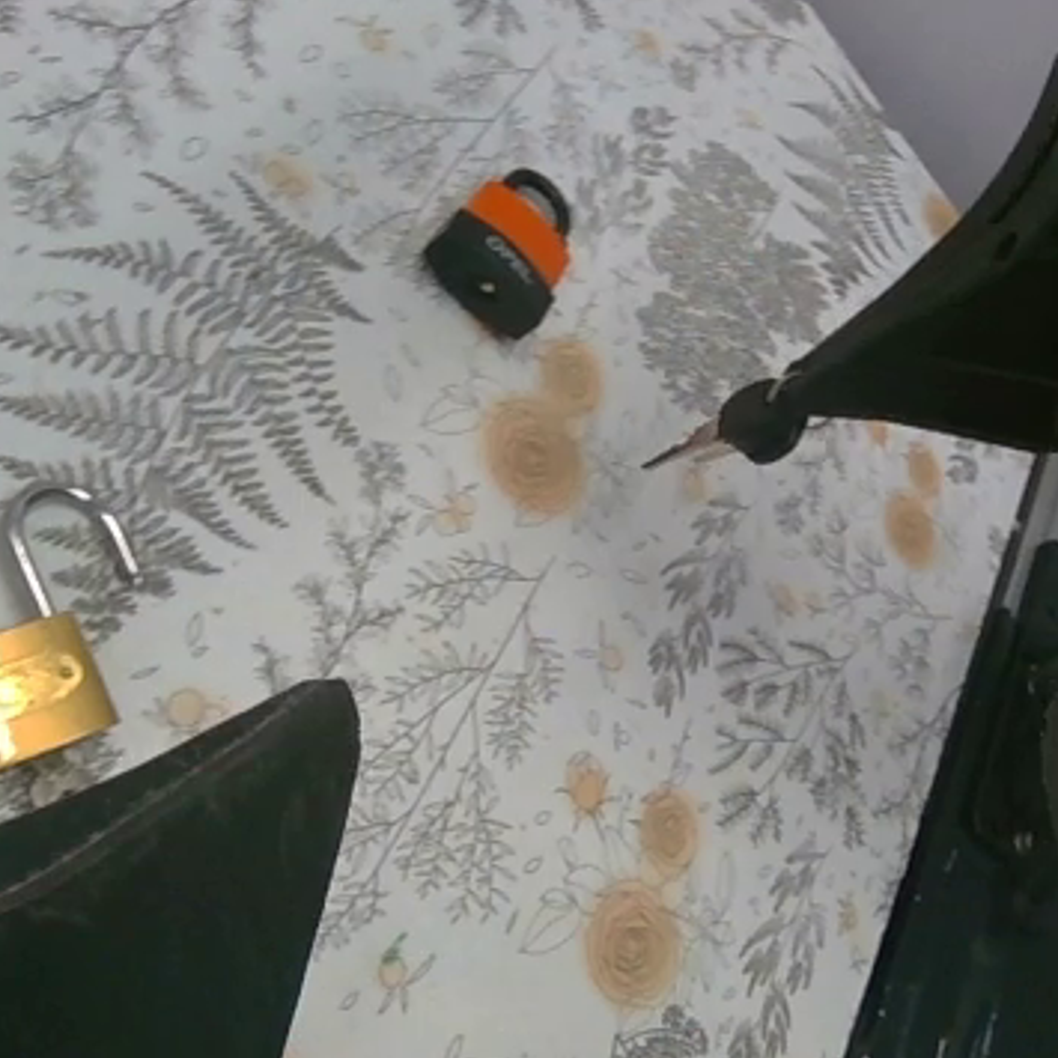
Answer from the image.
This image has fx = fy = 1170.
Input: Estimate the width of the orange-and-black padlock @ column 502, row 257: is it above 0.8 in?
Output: yes
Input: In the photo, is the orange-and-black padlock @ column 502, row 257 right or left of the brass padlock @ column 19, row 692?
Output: right
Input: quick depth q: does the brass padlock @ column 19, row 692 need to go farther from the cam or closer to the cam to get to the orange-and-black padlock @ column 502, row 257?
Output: farther
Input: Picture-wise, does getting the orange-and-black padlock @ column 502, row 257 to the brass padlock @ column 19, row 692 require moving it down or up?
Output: down
